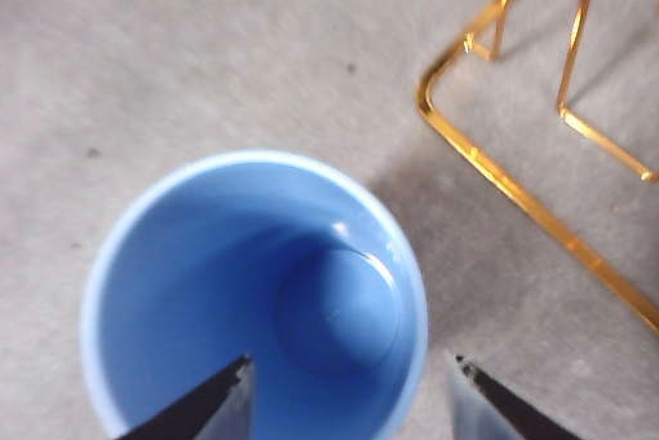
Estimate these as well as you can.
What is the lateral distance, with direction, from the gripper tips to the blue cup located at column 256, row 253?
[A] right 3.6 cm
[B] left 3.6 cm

[B] left 3.6 cm

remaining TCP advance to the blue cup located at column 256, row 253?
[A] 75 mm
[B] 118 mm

[A] 75 mm

